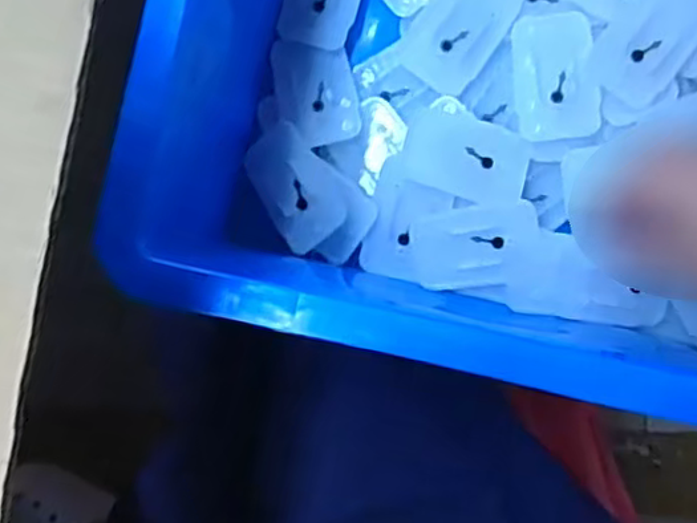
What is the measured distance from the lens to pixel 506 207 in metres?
0.46

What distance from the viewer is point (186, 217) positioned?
16.61 inches

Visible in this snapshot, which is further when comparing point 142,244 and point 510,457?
point 510,457

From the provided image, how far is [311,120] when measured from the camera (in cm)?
47.8

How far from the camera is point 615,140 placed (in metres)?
0.45

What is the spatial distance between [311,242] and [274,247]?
23 mm

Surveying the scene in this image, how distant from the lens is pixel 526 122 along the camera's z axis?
0.46 m

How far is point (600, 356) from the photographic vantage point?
1.487 feet

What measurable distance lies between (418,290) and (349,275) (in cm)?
4.0

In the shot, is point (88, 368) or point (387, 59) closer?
point (387, 59)

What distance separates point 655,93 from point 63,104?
0.32 meters

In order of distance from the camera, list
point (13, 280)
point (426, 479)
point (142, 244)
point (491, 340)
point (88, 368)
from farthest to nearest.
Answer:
point (88, 368), point (491, 340), point (426, 479), point (142, 244), point (13, 280)

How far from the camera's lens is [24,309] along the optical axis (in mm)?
242

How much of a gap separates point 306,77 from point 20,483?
67.1 centimetres

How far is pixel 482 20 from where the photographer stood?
46.2 centimetres

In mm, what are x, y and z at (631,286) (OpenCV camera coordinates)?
(153, 13, 450)

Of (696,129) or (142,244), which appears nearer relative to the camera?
(142,244)

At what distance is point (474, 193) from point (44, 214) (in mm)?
271

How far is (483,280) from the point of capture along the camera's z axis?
1.525 ft

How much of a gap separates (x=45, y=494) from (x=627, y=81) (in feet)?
2.57

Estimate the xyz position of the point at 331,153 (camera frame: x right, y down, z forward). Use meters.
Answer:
(-0.009, -0.061, 0.479)

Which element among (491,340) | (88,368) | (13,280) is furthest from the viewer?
(88,368)

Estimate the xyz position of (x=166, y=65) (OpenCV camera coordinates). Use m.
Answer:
(-0.077, -0.084, 0.364)
